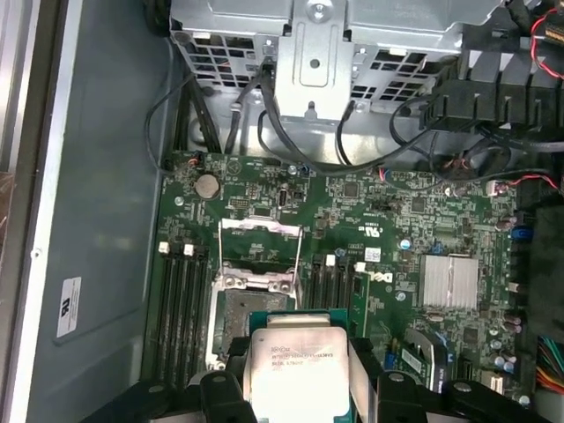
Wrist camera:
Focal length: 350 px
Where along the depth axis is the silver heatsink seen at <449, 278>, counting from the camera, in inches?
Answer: 11.2 in.
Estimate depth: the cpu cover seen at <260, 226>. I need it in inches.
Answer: 11.7 in.
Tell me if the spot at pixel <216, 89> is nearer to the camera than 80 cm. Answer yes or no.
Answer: Yes.
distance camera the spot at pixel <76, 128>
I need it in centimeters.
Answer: 17.7 cm.
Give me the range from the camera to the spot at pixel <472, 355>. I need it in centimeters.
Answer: 28.9 cm.
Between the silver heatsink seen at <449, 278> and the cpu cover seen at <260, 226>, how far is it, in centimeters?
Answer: 16.1 cm.
